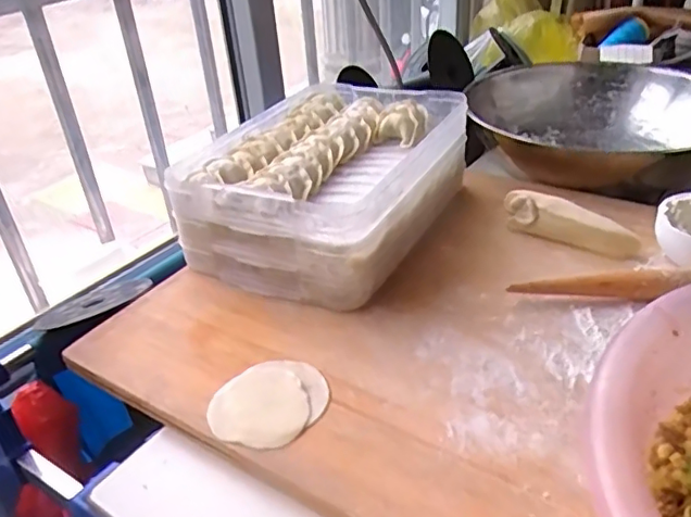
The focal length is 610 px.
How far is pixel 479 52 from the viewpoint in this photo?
89.7 centimetres

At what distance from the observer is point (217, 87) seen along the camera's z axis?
38.03 inches

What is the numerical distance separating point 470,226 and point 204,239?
0.26 meters

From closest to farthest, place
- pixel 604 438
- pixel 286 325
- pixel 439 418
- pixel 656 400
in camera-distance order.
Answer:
1. pixel 604 438
2. pixel 656 400
3. pixel 439 418
4. pixel 286 325

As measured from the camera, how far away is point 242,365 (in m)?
0.46

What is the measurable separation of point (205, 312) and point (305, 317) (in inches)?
3.45

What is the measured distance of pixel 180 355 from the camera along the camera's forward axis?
47.5 cm

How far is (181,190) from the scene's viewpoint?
1.697 feet

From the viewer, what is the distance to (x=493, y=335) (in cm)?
46.5

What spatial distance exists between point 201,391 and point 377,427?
13.3cm

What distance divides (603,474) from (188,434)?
0.28 m

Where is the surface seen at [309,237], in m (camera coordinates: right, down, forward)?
(-0.029, -0.017, 0.477)

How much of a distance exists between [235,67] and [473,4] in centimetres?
55.5

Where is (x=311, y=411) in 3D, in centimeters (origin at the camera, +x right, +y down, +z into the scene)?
(-2.3, 10.3, 41.0)

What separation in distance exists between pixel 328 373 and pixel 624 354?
8.67 inches

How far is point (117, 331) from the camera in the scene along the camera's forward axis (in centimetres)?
50.3

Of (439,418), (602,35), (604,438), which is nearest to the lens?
(604,438)

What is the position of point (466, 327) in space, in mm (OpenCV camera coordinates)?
(95, 54, 476)

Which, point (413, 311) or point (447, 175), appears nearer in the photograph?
point (413, 311)

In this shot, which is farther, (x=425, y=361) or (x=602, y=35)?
(x=602, y=35)

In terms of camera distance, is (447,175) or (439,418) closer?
(439,418)

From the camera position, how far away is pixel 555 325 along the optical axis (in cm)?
47.1

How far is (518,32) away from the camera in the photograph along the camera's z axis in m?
1.02
